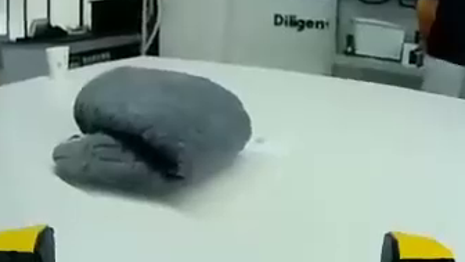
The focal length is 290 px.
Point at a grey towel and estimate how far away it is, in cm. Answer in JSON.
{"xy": [159, 129], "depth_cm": 26.2}
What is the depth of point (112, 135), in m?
0.27
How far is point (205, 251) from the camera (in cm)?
19.4
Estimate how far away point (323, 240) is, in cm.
20.1
